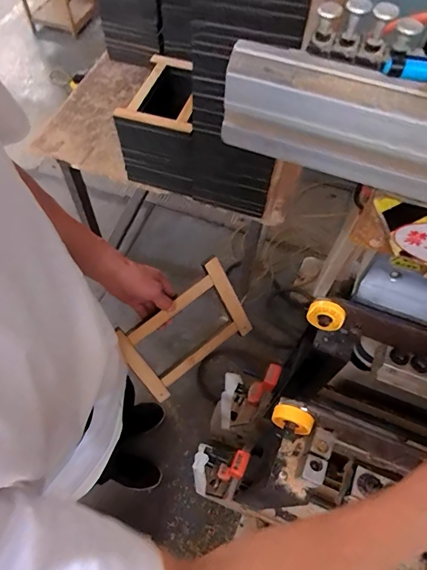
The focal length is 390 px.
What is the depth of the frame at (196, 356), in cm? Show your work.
Opposite edges: (131, 371), (236, 293)
Physical size ≈ 24.5 cm
Size in the image = √((236 − 131)² + (371 − 293)²) = 131 px
Distance from the camera = focal length × physical size ÷ size in the image = 390 × 24.5 ÷ 131 = 72.9 cm
